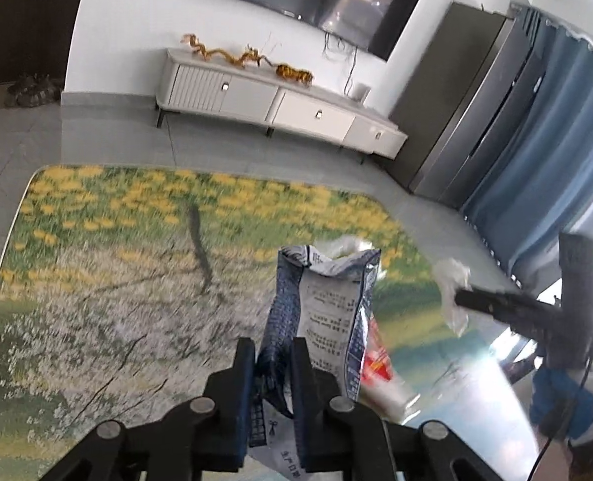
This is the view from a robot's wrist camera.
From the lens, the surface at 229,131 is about 176.6 cm away.
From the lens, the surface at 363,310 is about 12.9 cm away.
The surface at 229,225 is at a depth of 35.7 cm.
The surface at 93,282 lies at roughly 22.2 cm from the camera.
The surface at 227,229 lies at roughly 34.9 cm from the camera.
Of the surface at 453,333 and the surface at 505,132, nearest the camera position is the surface at 453,333.
